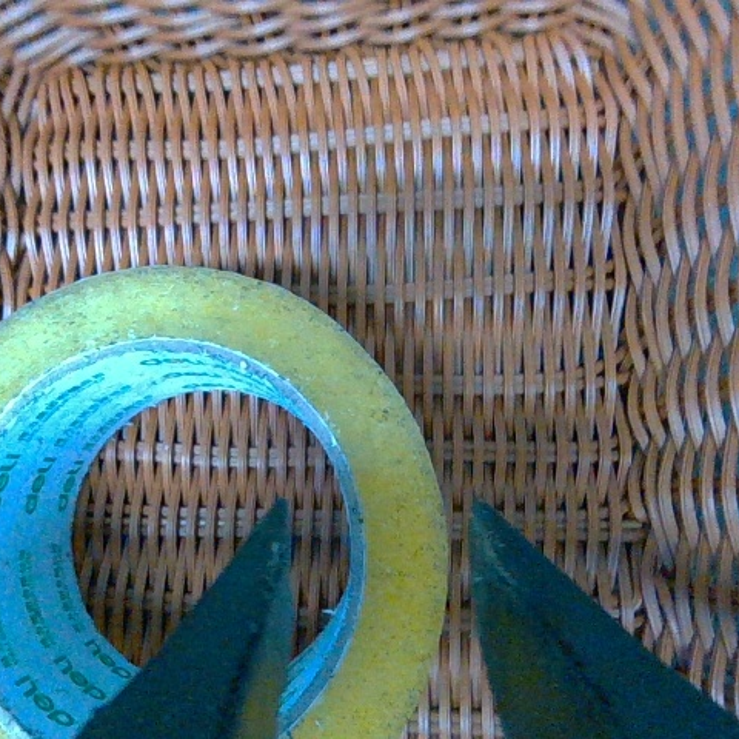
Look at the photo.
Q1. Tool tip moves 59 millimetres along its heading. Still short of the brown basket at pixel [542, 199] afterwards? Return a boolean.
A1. true

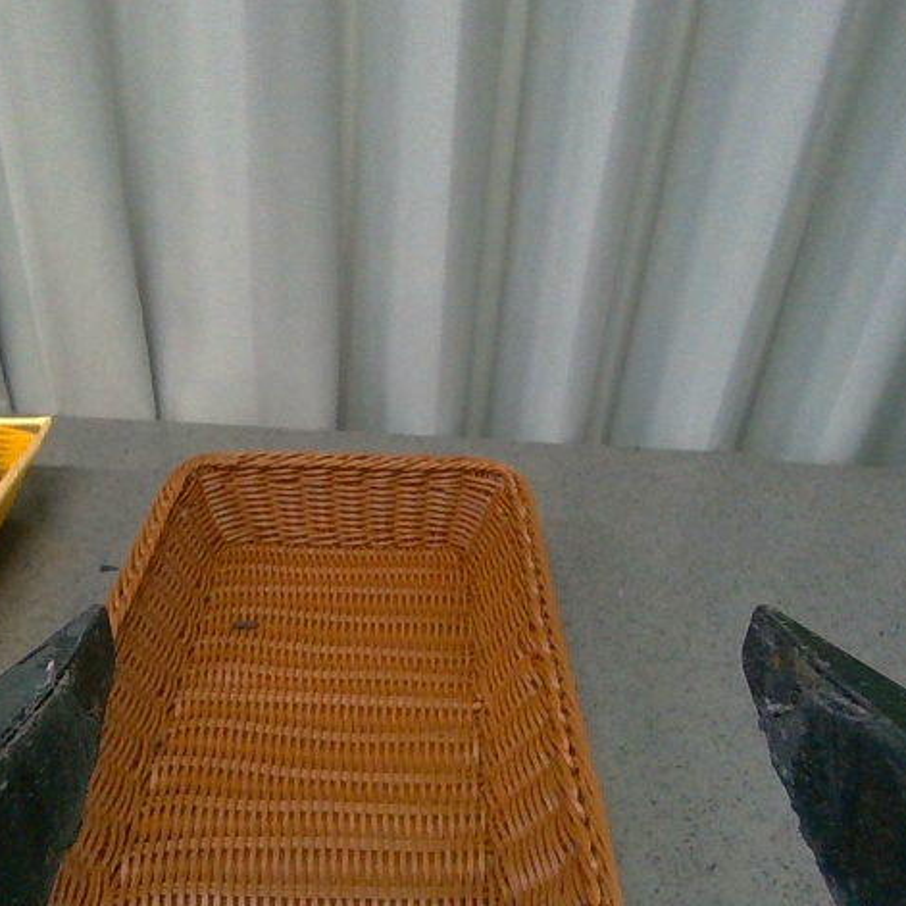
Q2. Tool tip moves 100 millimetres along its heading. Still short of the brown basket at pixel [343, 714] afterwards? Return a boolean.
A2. true

